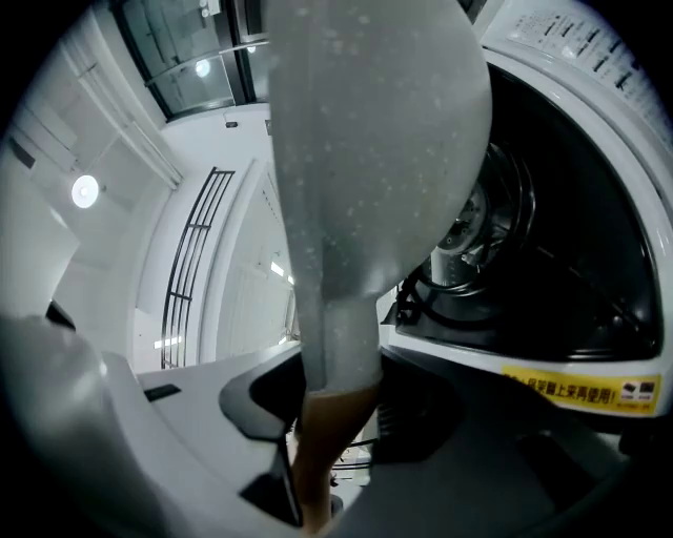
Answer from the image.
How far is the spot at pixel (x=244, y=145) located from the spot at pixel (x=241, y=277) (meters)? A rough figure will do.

2.59 m

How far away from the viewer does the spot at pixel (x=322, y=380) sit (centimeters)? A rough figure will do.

7 cm

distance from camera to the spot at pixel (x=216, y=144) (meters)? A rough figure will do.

2.13 m

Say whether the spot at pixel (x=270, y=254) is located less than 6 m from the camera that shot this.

Yes

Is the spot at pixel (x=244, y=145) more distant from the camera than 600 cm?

No

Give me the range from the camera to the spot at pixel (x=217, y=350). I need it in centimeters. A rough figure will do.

199 cm

